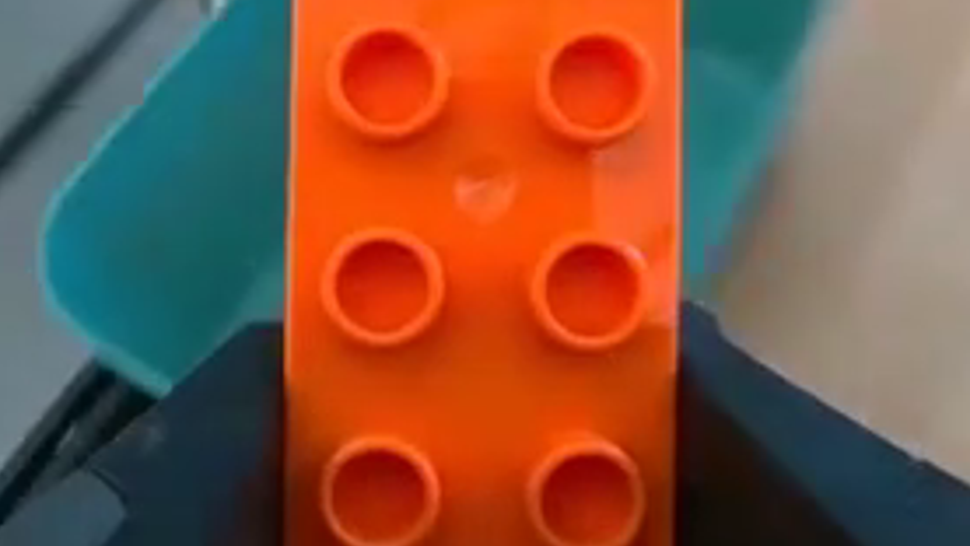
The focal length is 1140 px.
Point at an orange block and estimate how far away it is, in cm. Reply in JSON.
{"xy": [481, 327], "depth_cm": 8.8}
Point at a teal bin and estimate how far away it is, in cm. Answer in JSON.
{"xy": [162, 239], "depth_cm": 31.2}
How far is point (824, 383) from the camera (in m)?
0.285
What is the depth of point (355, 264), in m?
0.089
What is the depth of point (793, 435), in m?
0.079
